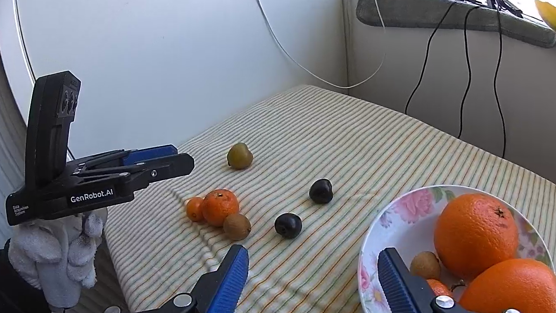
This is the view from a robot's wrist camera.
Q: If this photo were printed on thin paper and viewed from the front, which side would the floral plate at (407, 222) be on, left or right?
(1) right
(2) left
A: 1
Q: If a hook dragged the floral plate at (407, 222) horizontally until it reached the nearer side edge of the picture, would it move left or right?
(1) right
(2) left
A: 1
